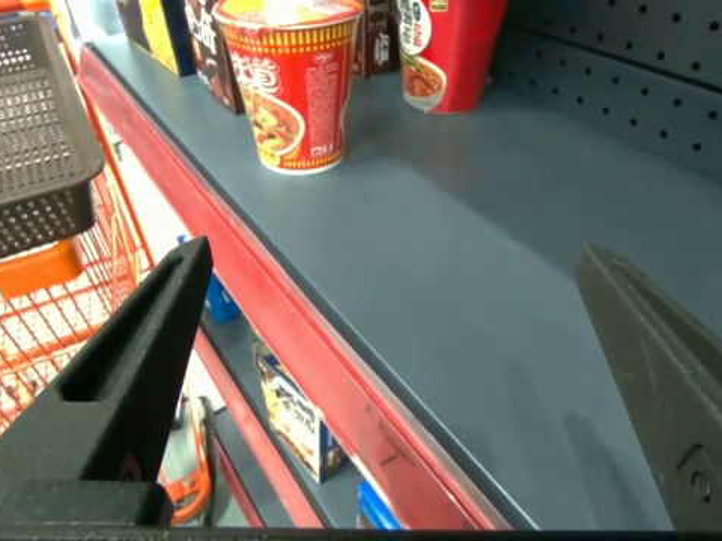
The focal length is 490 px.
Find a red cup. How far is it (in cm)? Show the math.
Position in the image: (445, 27)
Edge pixels: (402, 57), (491, 57)
Size in the image = 491 - 402 = 89 px
Physical size ~ 7.7 cm
Distance = focal length * physical size / size in the image = 490 * 7.7 / 89 = 42.4 cm
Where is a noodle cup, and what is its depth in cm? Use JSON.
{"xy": [289, 36], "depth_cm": 30.1}
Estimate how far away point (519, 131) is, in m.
0.421
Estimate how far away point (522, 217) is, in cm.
34.0
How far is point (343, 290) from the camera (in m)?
0.295
